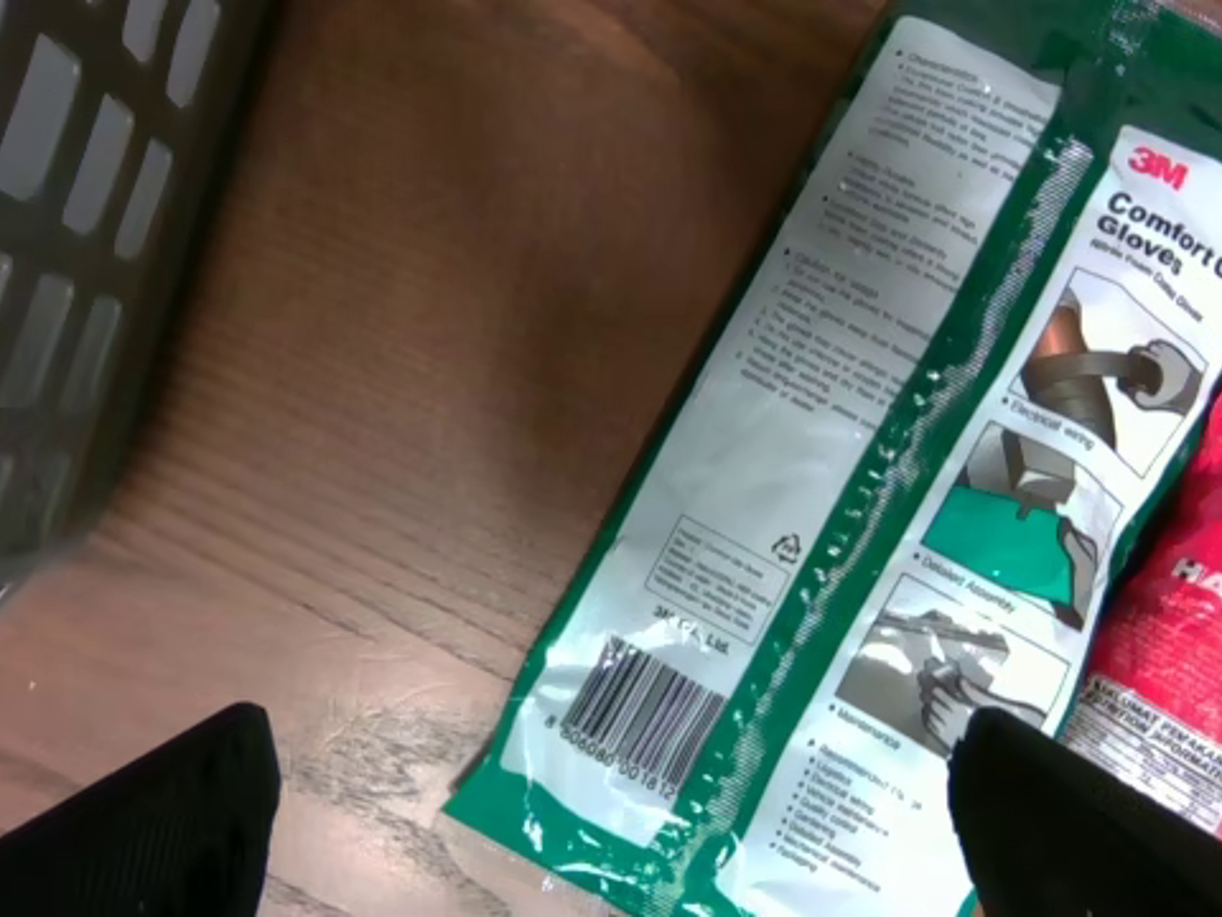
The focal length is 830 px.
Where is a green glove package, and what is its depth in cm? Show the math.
Location: (1065, 199)
Edge pixels: (707, 352), (1114, 572)
Span in pixels = sqrt((1114 - 707)^2 + (572 - 352)^2) = 463 px
Actual span: about 12.7 cm
Depth = focal length * actual span / span in pixels = 830 * 12.7 / 463 = 22.8 cm
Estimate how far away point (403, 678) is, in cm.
23.5
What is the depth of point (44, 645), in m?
0.23
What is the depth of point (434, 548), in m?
0.24
